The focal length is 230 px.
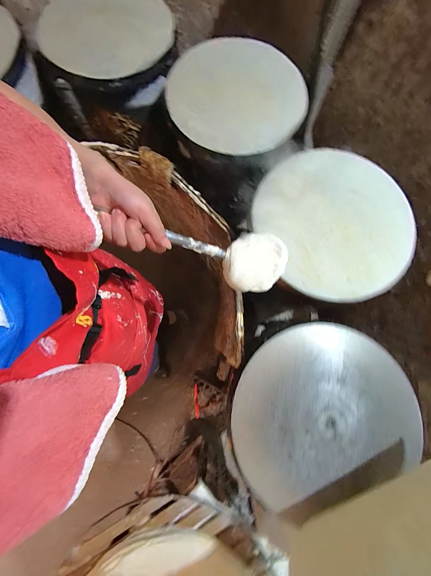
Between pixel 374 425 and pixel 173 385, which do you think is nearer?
pixel 374 425

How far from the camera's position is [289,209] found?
55.7 cm

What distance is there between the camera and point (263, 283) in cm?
37.8

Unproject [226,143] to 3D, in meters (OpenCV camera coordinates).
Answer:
(0.029, -0.383, 0.610)

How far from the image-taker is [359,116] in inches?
39.72

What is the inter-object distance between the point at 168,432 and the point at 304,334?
3.638ft

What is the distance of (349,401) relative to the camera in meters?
0.467

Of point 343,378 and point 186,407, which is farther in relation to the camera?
point 186,407

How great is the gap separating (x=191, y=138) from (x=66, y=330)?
57.0cm

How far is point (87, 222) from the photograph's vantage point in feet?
0.779

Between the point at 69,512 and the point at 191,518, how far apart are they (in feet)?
4.055

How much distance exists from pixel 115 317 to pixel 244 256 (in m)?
0.244

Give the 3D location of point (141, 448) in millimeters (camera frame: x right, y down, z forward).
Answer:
(-401, 864, 1247)

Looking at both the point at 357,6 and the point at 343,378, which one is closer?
the point at 343,378

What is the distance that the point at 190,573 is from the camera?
454 millimetres

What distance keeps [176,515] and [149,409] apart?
0.893 m

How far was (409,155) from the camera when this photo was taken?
729mm

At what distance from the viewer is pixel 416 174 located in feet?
2.292

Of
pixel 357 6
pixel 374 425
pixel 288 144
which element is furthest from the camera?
pixel 357 6

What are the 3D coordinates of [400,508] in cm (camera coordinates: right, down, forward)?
(27.5, 32.6, 34.1)

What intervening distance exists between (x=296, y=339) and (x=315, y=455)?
0.723 feet

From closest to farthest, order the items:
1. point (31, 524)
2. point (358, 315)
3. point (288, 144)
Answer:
point (31, 524) < point (288, 144) < point (358, 315)

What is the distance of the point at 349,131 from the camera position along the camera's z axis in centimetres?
108.3
